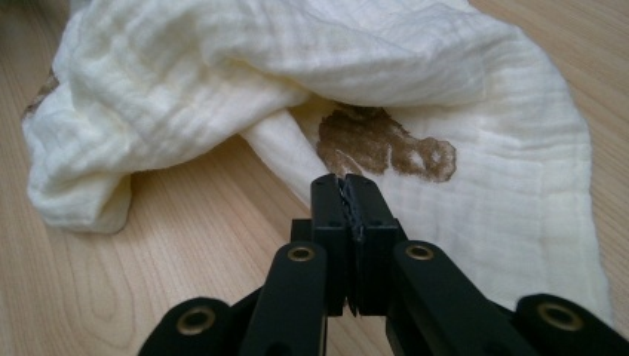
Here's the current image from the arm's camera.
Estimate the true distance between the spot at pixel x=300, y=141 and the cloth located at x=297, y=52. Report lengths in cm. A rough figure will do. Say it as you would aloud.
Three centimetres.
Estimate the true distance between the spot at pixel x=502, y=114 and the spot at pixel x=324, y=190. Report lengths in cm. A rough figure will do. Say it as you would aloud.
Eight centimetres.
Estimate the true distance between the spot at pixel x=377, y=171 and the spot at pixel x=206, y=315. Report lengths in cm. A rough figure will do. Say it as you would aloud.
Seven centimetres.
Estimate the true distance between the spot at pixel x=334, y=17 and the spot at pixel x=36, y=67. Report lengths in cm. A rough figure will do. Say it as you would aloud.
Eighteen centimetres.
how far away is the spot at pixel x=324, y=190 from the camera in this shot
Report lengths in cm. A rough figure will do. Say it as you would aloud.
Nine centimetres.
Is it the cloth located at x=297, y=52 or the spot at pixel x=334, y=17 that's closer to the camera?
The cloth located at x=297, y=52.
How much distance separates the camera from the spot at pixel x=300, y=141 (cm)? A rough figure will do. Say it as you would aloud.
Eleven centimetres.
